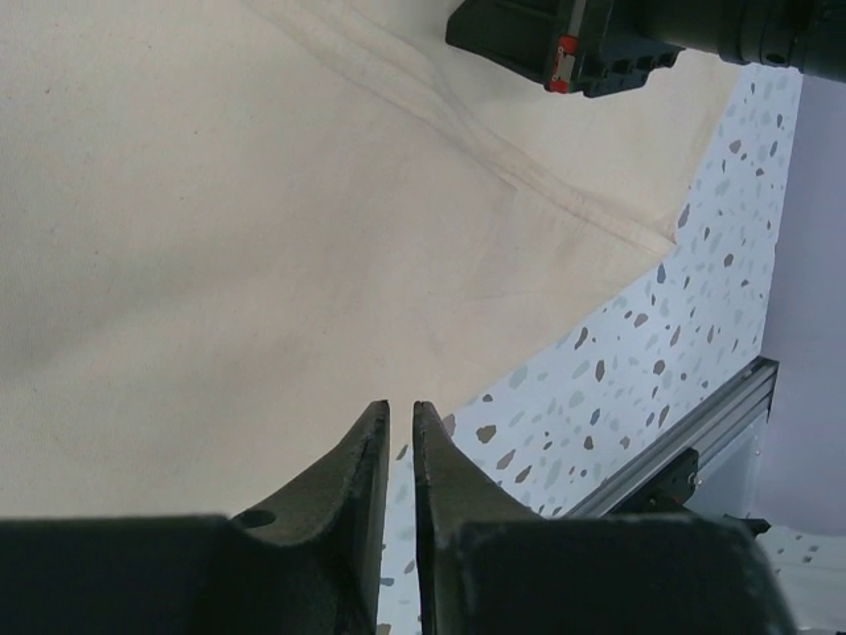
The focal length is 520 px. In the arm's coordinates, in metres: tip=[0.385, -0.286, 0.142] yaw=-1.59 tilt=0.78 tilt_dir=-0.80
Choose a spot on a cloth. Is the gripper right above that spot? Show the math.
Cloth: at (286, 214)
Where the gripper would land: (263, 304)
Error right in the picture ≈ 0.014 m
Error up in the picture ≈ 0.041 m
Picture right, in the arm's axes = (cos(yaw), sin(yaw)) = (cos(-1.59), sin(-1.59)) = (-0.019, -1.000)
Picture up, in the arm's axes = (-sin(yaw), cos(yaw)) = (1.000, -0.019)
Move = error right · picture right + error up · picture up = 0.014 · (-0.019, -1.000) + 0.041 · (1.000, -0.019) = (0.041, -0.015) m
New position = tip + move = (0.385, -0.286) + (0.041, -0.015) = (0.426, -0.301) m
Length of the move = √(0.041² + (-0.015)²) = 0.044 m
Lined up (within 0.02 m)? 0.044 ≥ 0.02, so no
